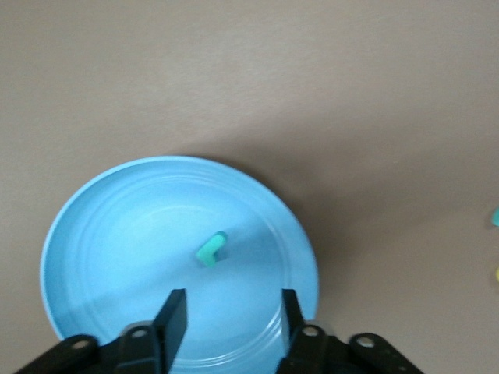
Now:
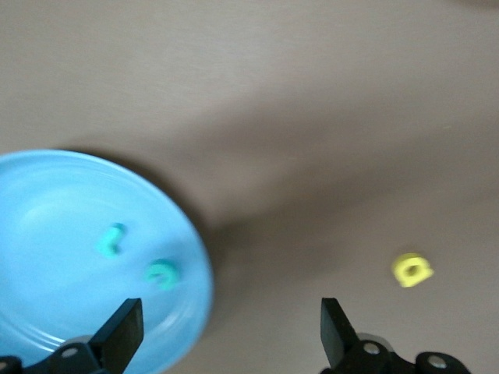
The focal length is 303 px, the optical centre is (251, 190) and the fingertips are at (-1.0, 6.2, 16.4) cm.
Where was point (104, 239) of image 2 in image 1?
[205, 247]
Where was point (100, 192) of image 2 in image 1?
[204, 199]
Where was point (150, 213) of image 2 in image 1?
[253, 219]
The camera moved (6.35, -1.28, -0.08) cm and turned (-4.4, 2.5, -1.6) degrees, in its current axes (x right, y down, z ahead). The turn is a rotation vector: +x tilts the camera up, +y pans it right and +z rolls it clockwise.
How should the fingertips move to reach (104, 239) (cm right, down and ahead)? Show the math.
In image 1: (205, 247)
Lens distortion: small
With the camera's turn undone = (205, 247) rotated by (4.4, -2.5, 1.6) degrees = (191, 222)
Parallax in x = 191 - 104 = 87 px
Pixels from centre = 191 - 251 = -60 px
Depth = (focal length * move right - pixels from centre * move ahead) / parallax = (303 * 6.35 - (-60) * (-0.08)) / 87 = (1924.05 - 4.8) / 87 = 1919.25 / 87 = 22.1 cm
Right of the camera: about -10.9 cm
Down from the camera: about 3.6 cm
Offset = (right, down, depth) - fingertips = (-10.9, 3.6, 22.1) - (-1.0, 6.2, 16.4) = (-9.9, -2.6, 5.7) cm
Between the fingers? no
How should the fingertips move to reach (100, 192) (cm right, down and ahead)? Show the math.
In image 1: (204, 199)
Lens distortion: small
With the camera's turn undone = (204, 199) rotated by (4.4, -2.5, 1.6) degrees = (190, 174)
Parallax in x = 190 - 100 = 90 px
Pixels from centre = 190 - 251 = -61 px
Depth = (focal length * move right - pixels from centre * move ahead) / parallax = (303 * 6.35 - (-61) * (-0.08)) / 90 = (1924.05 - 4.88) / 90 = 1919.17 / 90 = 21.3 cm
Right of the camera = (x - centre x) * depth / focal length = (100 - 251) * 21.3 / 303 = -10.6 cm
Down from the camera = (y - centre y) * depth / focal length = (192 - 190) * 21.3 / 303 = 0.1 cm
Offset = (right, down, depth) - fingertips = (-10.6, 0.1, 21.3) - (-1.0, 6.2, 16.4) = (-9.6, -6.1, 4.9) cm
Between the fingers? no
